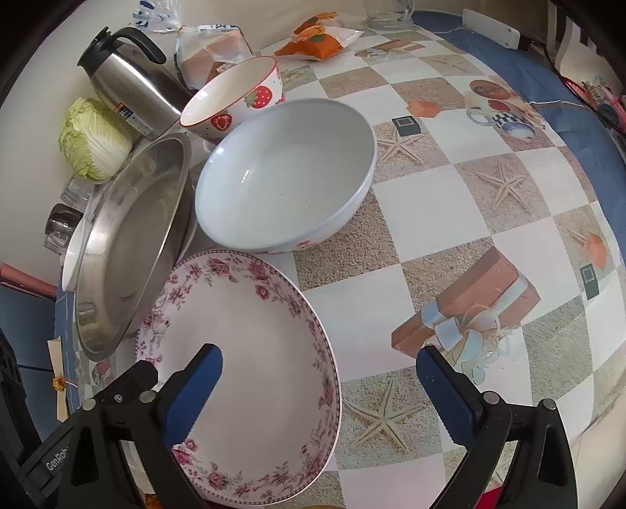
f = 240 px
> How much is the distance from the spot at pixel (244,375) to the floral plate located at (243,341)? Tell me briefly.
Somewhere around 1.0 in.
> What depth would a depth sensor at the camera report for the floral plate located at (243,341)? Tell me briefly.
Roughly 6.2 in.
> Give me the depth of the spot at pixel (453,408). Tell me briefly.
Somewhere near 2.6 in.
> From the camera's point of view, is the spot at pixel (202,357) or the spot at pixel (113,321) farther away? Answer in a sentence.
The spot at pixel (113,321) sits farther back.
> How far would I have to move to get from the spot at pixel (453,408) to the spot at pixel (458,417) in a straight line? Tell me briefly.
0.2 in
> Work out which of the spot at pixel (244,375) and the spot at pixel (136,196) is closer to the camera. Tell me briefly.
Closer: the spot at pixel (244,375)
